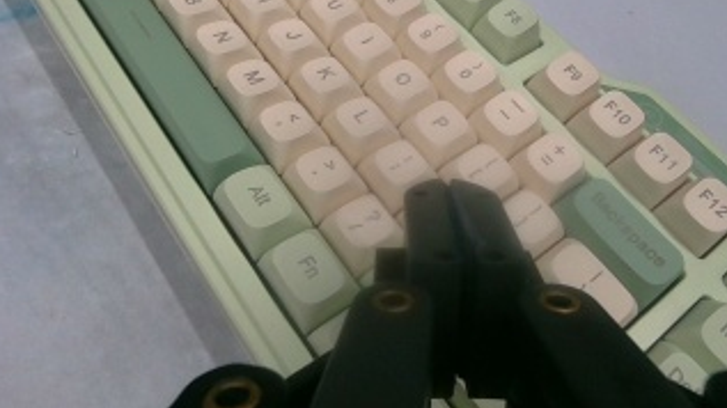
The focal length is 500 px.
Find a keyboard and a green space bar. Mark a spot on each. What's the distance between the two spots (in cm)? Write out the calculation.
Keyboard: at (319, 69), depth ≈ 15.1 cm
Green space bar: at (198, 122), depth ≈ 13.8 cm
Gap in the image plane ≈ 3.6 cm
Depth gap = 15.1 - 13.8 = 1.3 cm
Total distance = sqrt(gap in the image plane^2 + depth gap^2) = sqrt(3.6^2 + 1.3^2) = 3.8 cm
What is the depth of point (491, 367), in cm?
7.8
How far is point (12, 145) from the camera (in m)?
0.155
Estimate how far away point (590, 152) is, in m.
0.155
